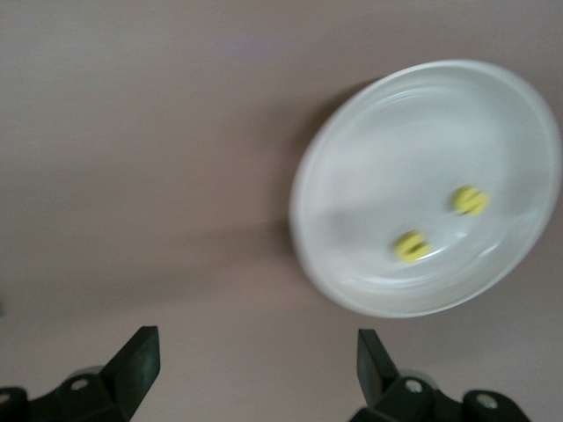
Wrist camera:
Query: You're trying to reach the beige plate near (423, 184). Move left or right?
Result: Right.
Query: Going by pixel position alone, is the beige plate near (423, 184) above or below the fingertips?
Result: Above.
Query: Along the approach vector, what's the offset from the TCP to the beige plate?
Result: 106 millimetres.
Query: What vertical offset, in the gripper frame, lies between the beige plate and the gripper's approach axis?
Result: Up 70 millimetres.
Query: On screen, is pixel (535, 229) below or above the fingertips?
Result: Above.
